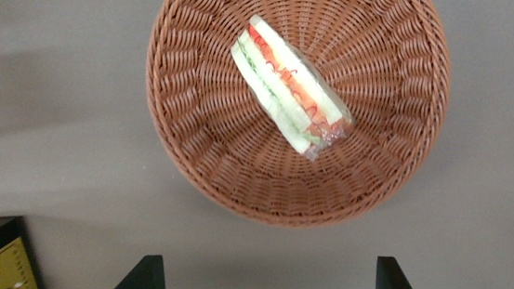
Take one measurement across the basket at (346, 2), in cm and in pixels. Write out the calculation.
True size: about 28.6 cm
Opposite edges: (147, 73), (449, 73)
Size in pixels = 449 - 147 = 302 px
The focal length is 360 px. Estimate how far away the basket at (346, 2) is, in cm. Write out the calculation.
Depth = focal length * true size / size in pixels = 360 * 28.6 / 302 = 34.1 cm
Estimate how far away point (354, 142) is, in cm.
40.1
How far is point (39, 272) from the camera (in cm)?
47.5
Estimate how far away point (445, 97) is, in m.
0.34
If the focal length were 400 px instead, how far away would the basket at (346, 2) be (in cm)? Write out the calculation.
Depth = focal length * true size / size in pixels = 400 * 28.6 / 302 = 37.9 cm
